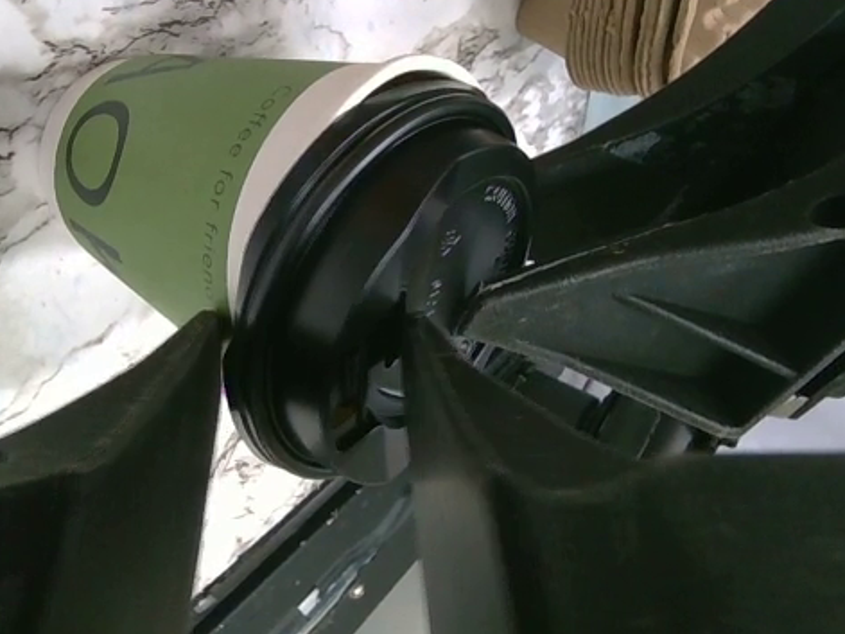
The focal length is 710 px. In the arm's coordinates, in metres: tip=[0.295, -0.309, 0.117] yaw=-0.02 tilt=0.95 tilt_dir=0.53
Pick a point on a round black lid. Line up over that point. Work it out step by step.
Round black lid: pixel (354, 268)
Going straight down, the gripper lands at: (310, 328)
Error right in the image ≈ -0.006 m, after correcting for the viewing angle (in raw pixels, the point is right of the landing spot)
Error up in the image ≈ 0.023 m
Image right, in the arm's axes = (cos(yaw), sin(yaw)) = (cos(-0.02), sin(-0.02)) = (1.000, -0.020)
Image up, in the arm's axes = (-sin(yaw), cos(yaw)) = (0.020, 1.000)
Move = error right · image right + error up · image up = -0.006 · (1.000, -0.020) + 0.023 · (0.020, 1.000) = (-0.006, 0.023) m
New position = tip + move = (0.295, -0.309) + (-0.006, 0.023) = (0.289, -0.286) m
Length of the move = √((-0.006)² + 0.023²) = 0.024 m
Lined up before moving (within 0.02 m)? 0.024 ≥ 0.02, so no
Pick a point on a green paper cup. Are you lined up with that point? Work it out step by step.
Green paper cup: pixel (183, 187)
Going straight down, the gripper lands at: (310, 328)
Error right in the image ≈ -0.009 m
Error up in the image ≈ 0.028 m
Image right, in the arm's axes = (cos(yaw), sin(yaw)) = (cos(-0.02), sin(-0.02)) = (1.000, -0.020)
Image up, in the arm's axes = (-sin(yaw), cos(yaw)) = (0.020, 1.000)
Move = error right · image right + error up · image up = -0.009 · (1.000, -0.020) + 0.028 · (0.020, 1.000) = (-0.008, 0.028) m
New position = tip + move = (0.295, -0.309) + (-0.008, 0.028) = (0.287, -0.281) m
Length of the move = √((-0.008)² + 0.028²) = 0.029 m
Lined up (within 0.02 m)? 0.029 ≥ 0.02, so no
